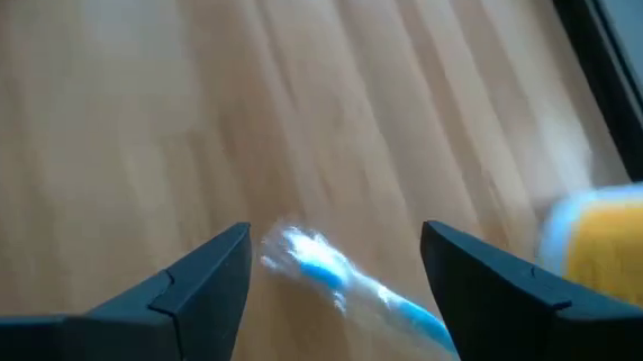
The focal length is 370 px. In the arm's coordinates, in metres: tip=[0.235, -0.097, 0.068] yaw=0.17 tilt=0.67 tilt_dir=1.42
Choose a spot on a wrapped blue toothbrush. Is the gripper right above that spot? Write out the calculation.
Wrapped blue toothbrush: pixel (328, 272)
Where the gripper would land: (293, 249)
Offset right in the image: about 0.018 m
Offset up in the image: about -0.011 m
Image right, in the arm's axes = (cos(yaw), sin(yaw)) = (cos(0.17), sin(0.17)) = (0.986, 0.169)
Image up, in the arm's axes = (-sin(yaw), cos(yaw)) = (-0.169, 0.986)
Move = offset right * image right + offset up * image up = 0.018 * (0.986, 0.169) + (-0.011) * (-0.169, 0.986) = (0.020, -0.008) m
Target = tip + move = (0.235, -0.097) + (0.020, -0.008) = (0.255, -0.105) m
Length of the move = sqrt(0.020^2 + (-0.008)^2) = 0.022 m
Lined up (within 0.02 m)? 0.022 >= 0.02, so no
